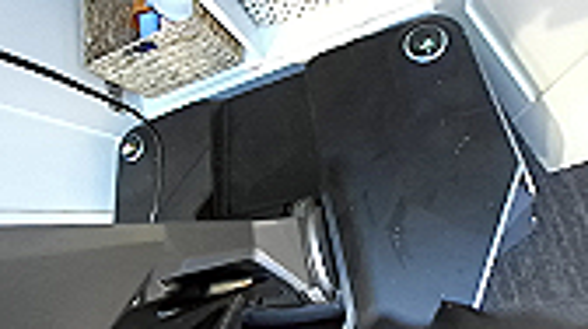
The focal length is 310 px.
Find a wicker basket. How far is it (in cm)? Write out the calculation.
Location: (152, 64)
Opposite edges: (85, 49), (243, 49)
Size in pixels = 243 - 85 = 158 px
Actual size: about 36.3 cm
Depth = focal length * actual size / size in pixels = 310 * 36.3 / 158 = 71.2 cm
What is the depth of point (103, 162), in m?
0.706
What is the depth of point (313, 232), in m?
0.339
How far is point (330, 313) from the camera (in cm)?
41.2
